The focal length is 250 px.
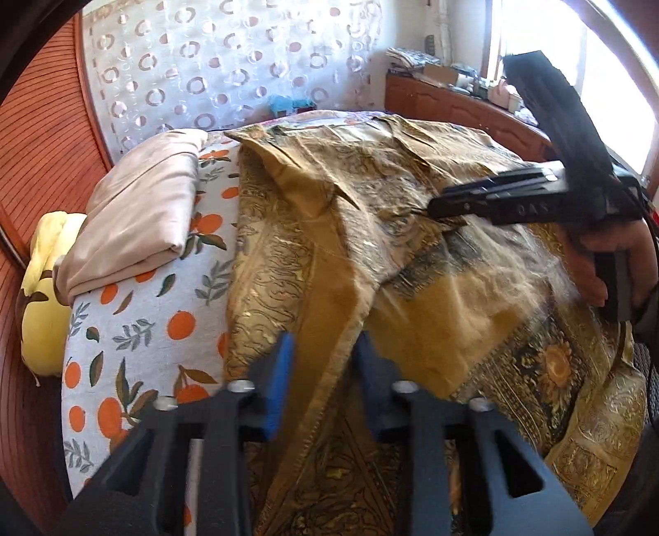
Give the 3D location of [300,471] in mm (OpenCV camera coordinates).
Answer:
(-9, 79, 80)

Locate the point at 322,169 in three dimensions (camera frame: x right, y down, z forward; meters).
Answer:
(-0.001, -0.098, 0.220)

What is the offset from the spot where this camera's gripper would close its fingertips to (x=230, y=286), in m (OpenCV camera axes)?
(-0.053, -0.028, 0.009)

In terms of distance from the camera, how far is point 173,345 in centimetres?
12.8

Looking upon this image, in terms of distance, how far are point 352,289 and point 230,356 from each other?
0.07 m

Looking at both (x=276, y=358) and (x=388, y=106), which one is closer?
(x=276, y=358)

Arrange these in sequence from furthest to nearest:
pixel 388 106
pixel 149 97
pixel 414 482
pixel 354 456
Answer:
pixel 388 106
pixel 149 97
pixel 354 456
pixel 414 482

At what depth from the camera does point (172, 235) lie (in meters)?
0.16

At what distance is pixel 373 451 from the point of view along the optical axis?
93 mm

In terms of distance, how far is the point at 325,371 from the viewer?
105mm

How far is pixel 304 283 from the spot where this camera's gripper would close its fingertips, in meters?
0.04

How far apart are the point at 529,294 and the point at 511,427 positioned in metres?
0.14

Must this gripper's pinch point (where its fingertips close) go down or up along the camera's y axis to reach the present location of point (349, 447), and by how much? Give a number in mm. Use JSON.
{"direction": "down", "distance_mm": 42}

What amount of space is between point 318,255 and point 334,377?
0.261ft

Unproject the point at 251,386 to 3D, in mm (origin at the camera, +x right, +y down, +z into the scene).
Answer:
(-25, 38, 78)

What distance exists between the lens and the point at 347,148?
257 millimetres

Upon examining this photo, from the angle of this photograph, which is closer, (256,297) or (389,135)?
(256,297)

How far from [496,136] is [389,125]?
1.31 meters

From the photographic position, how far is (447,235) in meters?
0.18

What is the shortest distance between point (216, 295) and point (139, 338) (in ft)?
0.20

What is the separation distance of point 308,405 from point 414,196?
0.607 feet

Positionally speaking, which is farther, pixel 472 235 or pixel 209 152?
pixel 209 152

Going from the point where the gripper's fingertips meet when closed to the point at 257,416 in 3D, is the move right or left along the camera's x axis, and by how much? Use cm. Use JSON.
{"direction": "left", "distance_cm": 2.0}

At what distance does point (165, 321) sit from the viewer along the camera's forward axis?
5.40 inches

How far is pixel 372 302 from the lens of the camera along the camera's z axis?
14.2 centimetres

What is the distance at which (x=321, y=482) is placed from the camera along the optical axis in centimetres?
8.4

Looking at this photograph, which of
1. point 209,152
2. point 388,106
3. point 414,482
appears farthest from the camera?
point 388,106
